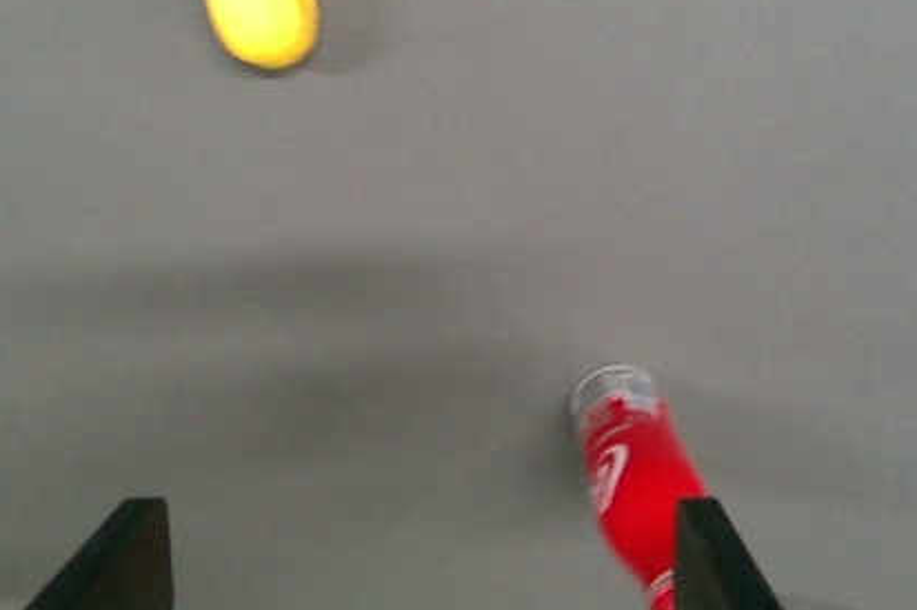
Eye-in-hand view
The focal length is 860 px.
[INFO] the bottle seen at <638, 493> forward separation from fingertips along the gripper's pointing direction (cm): 19.9
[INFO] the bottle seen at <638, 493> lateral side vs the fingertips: right
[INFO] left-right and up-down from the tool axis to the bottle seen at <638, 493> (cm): 8.2 to the right, 8.9 down
